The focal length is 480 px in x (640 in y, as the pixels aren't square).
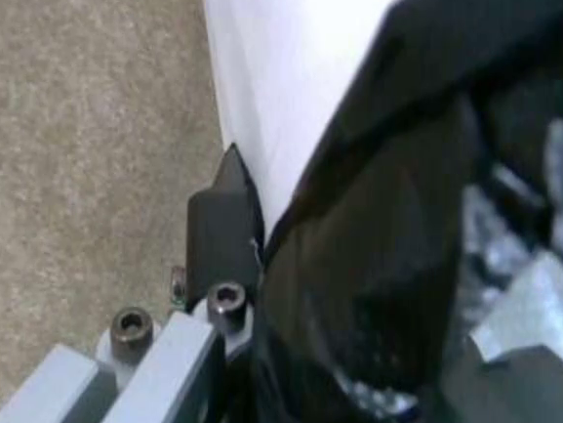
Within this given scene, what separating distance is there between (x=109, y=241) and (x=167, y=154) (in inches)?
2.48

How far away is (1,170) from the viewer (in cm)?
26.8

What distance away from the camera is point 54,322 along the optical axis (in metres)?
0.294

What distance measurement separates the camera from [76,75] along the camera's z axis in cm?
29.3

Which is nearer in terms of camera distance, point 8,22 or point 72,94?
point 8,22

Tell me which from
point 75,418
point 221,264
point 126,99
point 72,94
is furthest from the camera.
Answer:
point 126,99

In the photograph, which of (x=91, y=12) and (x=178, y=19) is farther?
(x=178, y=19)

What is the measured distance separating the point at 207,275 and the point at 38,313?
0.233 meters

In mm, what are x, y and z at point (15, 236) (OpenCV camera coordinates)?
(-165, 12, 275)

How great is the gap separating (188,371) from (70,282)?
0.841ft

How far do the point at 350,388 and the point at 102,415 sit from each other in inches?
1.61

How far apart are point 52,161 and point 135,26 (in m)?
0.091

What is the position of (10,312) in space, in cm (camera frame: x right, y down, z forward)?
(-16.8, 4.7, 27.6)

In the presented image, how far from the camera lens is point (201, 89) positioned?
0.355 metres

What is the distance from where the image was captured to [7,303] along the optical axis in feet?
0.902

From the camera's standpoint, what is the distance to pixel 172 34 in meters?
0.336

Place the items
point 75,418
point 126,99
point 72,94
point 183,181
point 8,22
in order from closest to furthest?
point 75,418 → point 8,22 → point 72,94 → point 126,99 → point 183,181

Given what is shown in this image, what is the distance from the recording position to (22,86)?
0.273 m

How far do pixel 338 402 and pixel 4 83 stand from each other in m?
0.275

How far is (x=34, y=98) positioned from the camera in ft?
0.910

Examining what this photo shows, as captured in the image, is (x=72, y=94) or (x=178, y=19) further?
(x=178, y=19)

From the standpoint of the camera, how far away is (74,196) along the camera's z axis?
29.8 centimetres

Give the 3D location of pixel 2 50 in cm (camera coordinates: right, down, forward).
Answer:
(-16.9, -7.3, 26.3)
